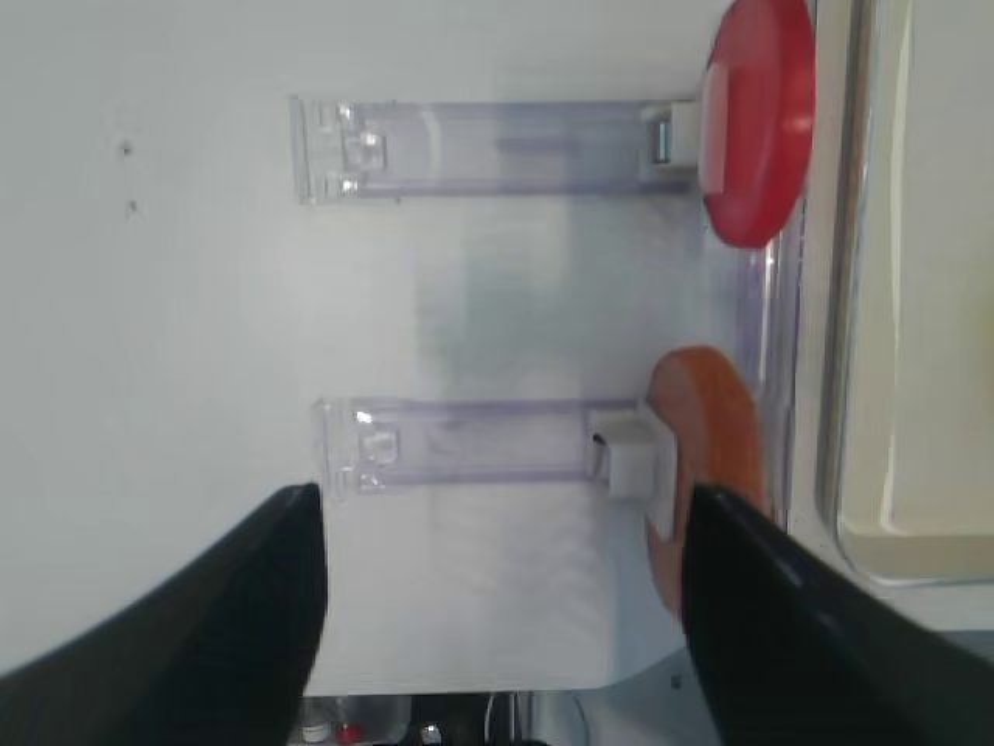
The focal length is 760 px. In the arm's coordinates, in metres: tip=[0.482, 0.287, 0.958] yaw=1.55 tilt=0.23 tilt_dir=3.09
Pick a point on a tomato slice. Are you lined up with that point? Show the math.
Tomato slice: pixel (761, 123)
Where the gripper would land: (493, 343)
Error right in the picture ≈ 0.076 m
Error up in the picture ≈ 0.074 m
Picture right, in the arm's axes = (cos(yaw), sin(yaw)) = (cos(1.55), sin(1.55)) = (0.021, 1.000)
Picture up, in the arm's axes = (-sin(yaw), cos(yaw)) = (-1.000, 0.021)
Move = error right · picture right + error up · picture up = 0.076 · (0.021, 1.000) + 0.074 · (-1.000, 0.021) = (-0.072, 0.078) m
New position = tip + move = (0.482, 0.287) + (-0.072, 0.078) = (0.410, 0.365) m
Distance to move = √((-0.072)² + 0.078²) = 0.106 m
Lined up (within 0.02 m)? 0.106 ≥ 0.02, so no
